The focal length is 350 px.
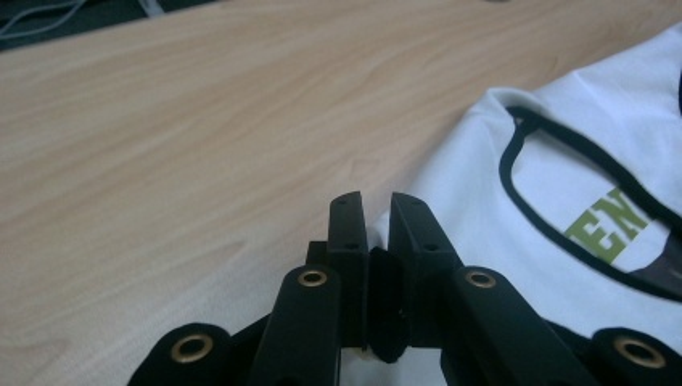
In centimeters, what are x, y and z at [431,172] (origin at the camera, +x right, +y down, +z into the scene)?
(3.9, -0.9, 15.1)

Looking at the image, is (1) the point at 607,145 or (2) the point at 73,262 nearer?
(2) the point at 73,262

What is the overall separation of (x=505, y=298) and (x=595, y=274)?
133 mm

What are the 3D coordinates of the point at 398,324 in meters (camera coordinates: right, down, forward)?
(0.013, 0.031, 0.082)

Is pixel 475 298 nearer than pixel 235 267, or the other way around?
pixel 475 298

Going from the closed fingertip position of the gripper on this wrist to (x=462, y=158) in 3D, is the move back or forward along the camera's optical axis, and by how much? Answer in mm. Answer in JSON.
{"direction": "forward", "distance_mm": 50}

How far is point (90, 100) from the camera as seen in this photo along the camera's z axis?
0.199m

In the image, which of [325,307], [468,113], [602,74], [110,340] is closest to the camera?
[325,307]

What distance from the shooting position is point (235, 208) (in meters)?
0.168

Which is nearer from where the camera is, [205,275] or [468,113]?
[205,275]

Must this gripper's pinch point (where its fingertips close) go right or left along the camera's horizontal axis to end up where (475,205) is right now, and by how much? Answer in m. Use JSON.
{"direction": "right", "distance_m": 0.053}

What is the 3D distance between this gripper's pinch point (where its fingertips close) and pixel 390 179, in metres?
0.076

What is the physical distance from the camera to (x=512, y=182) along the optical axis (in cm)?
18.5

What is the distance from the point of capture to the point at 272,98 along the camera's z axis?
214 millimetres

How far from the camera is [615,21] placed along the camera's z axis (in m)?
0.317

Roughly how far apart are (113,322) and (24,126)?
12.8 centimetres

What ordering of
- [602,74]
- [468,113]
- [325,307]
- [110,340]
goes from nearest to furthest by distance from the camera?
1. [325,307]
2. [110,340]
3. [468,113]
4. [602,74]

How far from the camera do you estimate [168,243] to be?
154 millimetres

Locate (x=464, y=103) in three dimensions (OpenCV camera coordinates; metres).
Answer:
(0.081, -0.059, 0.229)

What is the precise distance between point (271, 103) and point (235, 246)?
9.6 cm

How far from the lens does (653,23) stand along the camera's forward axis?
0.322 metres

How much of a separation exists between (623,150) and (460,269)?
0.639 ft

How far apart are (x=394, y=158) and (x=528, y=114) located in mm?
82

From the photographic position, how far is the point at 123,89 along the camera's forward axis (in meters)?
0.207

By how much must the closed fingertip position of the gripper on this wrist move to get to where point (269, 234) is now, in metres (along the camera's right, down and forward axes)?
(-0.043, 0.011, 0.048)

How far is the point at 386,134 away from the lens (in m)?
0.206

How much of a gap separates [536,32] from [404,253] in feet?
0.976
